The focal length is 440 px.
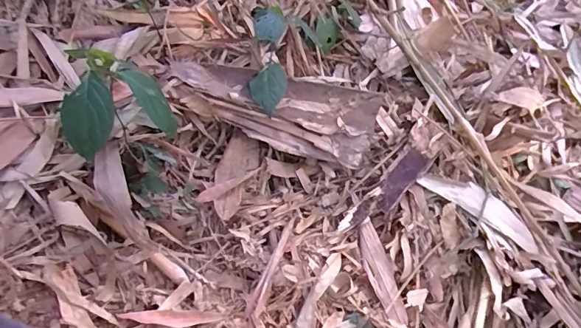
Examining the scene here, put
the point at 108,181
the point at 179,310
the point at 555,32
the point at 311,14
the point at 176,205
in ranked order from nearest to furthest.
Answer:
1. the point at 108,181
2. the point at 179,310
3. the point at 176,205
4. the point at 311,14
5. the point at 555,32

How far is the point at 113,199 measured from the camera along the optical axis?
573 millimetres

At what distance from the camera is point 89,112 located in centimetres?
48.1

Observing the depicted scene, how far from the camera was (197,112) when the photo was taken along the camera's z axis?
727 millimetres

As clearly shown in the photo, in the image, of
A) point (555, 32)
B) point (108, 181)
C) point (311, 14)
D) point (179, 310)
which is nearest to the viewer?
point (108, 181)

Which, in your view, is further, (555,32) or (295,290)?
(555,32)

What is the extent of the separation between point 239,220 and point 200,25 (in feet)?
1.292

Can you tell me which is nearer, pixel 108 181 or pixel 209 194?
pixel 108 181

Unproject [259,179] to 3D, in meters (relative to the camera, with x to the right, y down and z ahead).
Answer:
(-0.054, 0.027, 0.747)

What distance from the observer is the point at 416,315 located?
68.8 cm

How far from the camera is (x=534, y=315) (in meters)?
0.705

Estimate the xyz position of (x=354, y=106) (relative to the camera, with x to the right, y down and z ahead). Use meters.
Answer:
(0.113, -0.101, 0.770)

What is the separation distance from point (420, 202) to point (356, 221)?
115 mm

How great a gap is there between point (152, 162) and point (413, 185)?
0.435 m

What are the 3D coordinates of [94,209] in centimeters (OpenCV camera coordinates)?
(-27.8, 6.4, 62.0)

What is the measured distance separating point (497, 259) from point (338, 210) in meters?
0.263

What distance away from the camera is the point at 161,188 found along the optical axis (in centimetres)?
67.9

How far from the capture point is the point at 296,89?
765 millimetres

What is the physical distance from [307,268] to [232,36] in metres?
0.466

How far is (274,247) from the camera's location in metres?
0.734

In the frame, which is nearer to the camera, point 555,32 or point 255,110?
point 255,110

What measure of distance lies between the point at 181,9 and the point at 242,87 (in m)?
0.228

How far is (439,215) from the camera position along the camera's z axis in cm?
73.0
